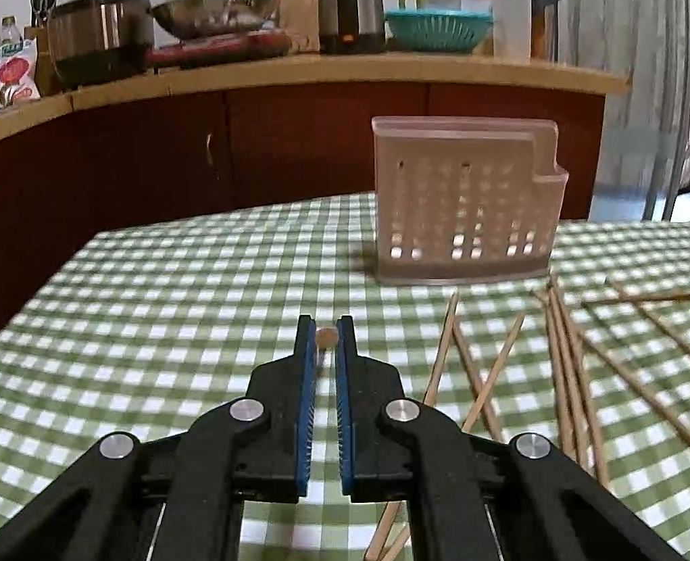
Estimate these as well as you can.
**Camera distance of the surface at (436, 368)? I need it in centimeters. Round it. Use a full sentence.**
The estimated depth of the surface at (436, 368) from the camera is 29 cm.

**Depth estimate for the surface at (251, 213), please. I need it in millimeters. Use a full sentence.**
Relative to the camera, the surface at (251, 213) sits at a depth of 578 mm.

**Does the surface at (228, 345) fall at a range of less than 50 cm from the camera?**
yes

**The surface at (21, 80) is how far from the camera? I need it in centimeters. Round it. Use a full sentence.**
The camera is separated from the surface at (21, 80) by 72 cm.

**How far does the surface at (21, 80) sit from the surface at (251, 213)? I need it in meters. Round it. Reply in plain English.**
Straight-line distance, the surface at (251, 213) to the surface at (21, 80): 0.80 m.

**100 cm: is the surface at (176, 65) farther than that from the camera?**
no

